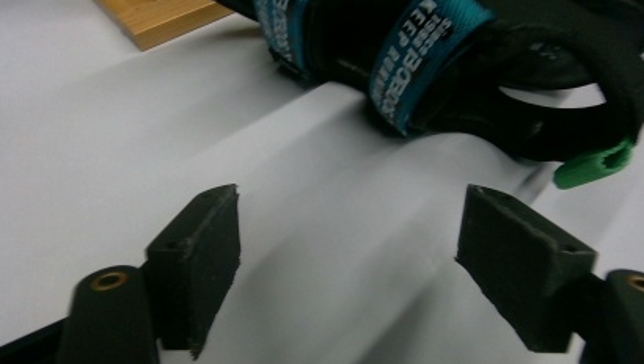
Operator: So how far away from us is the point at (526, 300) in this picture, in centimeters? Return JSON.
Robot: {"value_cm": 7.2}
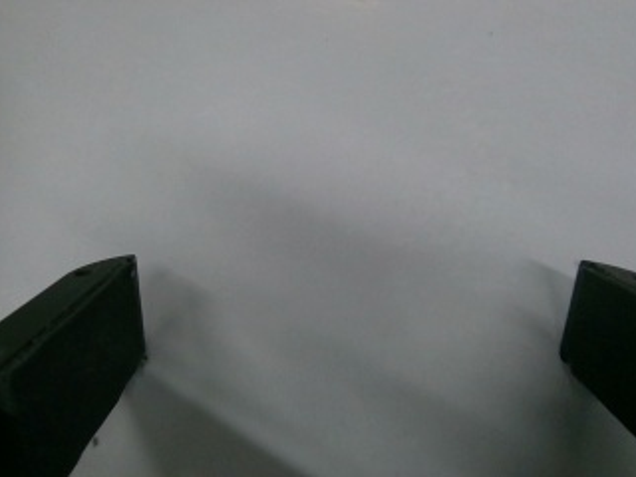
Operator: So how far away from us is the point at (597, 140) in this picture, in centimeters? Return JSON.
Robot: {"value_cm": 12.9}
